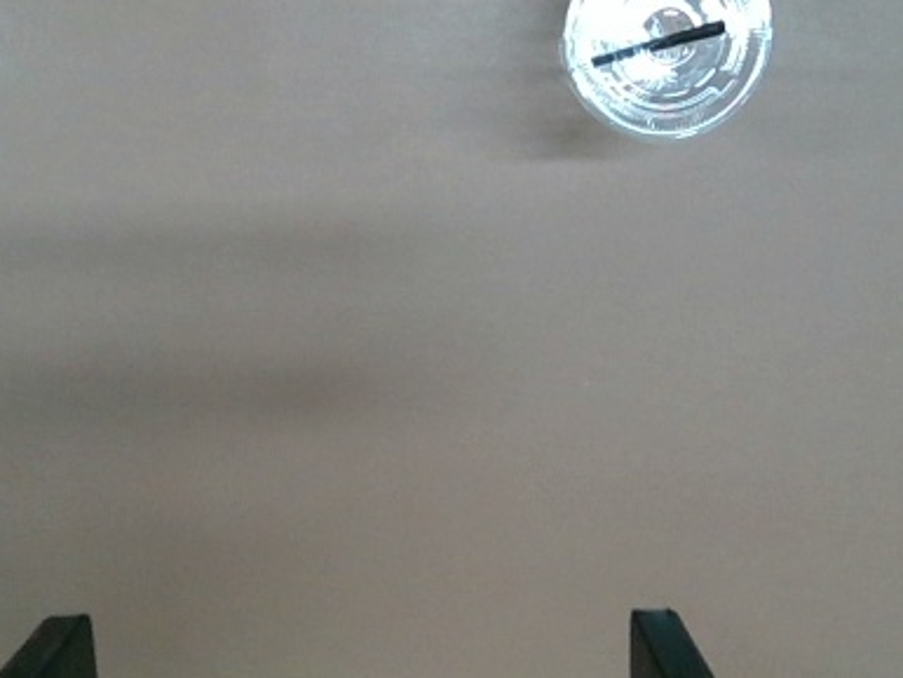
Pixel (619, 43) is thirteen centimetres above the table.
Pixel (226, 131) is zero centimetres above the table.
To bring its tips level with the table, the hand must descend forty-four centimetres.
